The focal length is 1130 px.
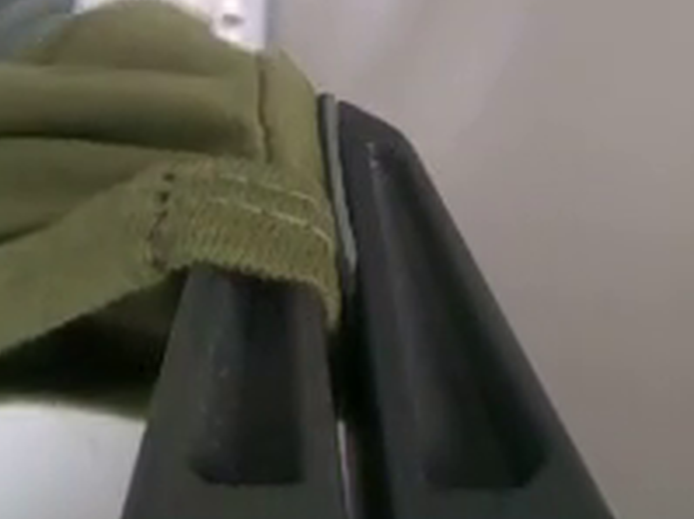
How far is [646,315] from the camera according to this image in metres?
1.061

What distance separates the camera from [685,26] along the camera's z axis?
44.33 inches

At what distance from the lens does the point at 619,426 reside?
104.5 cm

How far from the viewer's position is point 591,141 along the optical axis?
1145 millimetres

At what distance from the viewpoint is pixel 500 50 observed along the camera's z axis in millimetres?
1232

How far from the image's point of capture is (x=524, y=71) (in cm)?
120.8

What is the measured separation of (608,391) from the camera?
1.057 meters

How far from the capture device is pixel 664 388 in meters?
1.032

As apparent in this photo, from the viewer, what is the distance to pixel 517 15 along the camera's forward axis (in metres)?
1.236
